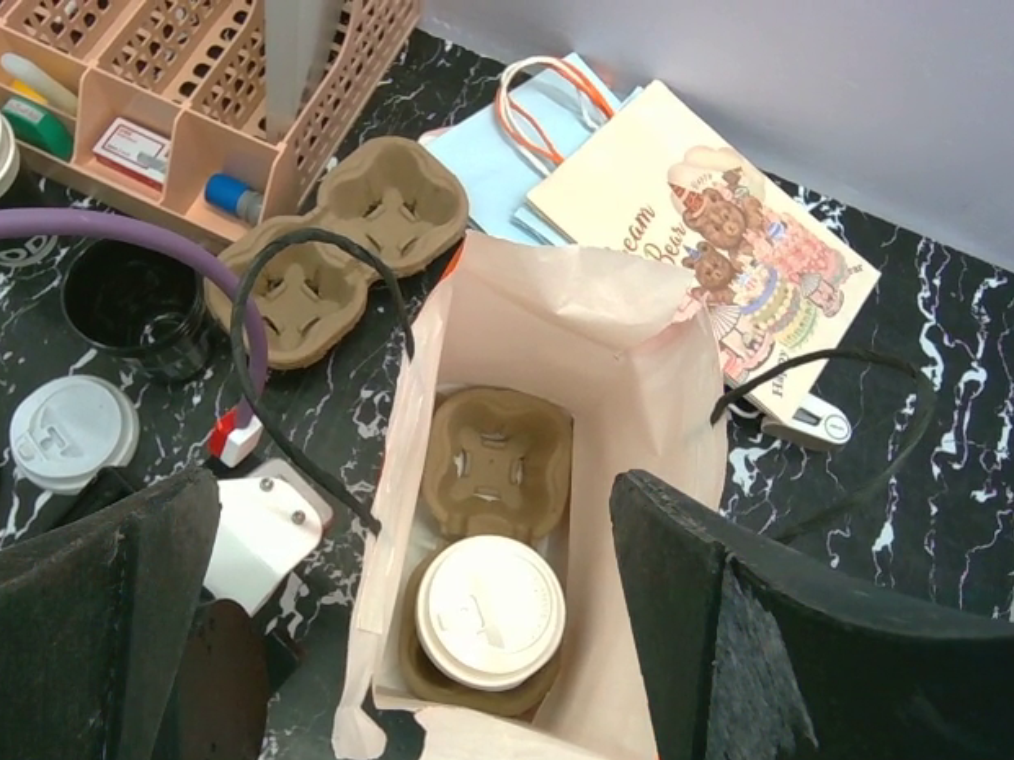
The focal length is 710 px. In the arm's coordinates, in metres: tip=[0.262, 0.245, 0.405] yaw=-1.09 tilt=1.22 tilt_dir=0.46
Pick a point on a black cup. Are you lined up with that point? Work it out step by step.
Black cup: at (131, 290)
Where the gripper would land, going straight down: (399, 603)
Gap right in the image ≈ -0.197 m
Gap up in the image ≈ 0.217 m
Image right, in the arm's axes = (cos(yaw), sin(yaw)) = (cos(-1.09), sin(-1.09)) = (0.462, -0.887)
Image up, in the arm's axes = (-sin(yaw), cos(yaw)) = (0.887, 0.462)
Move = gap right * image right + gap up * image up = -0.197 * (0.462, -0.887) + 0.217 * (0.887, 0.462) = (0.101, 0.275) m
Goal = tip + move = (0.262, 0.245) + (0.101, 0.275) = (0.363, 0.520) m
Distance to move = sqrt(0.101^2 + 0.275^2) = 0.293 m
Lined up (within 0.02 m)? 0.293 >= 0.02, so no
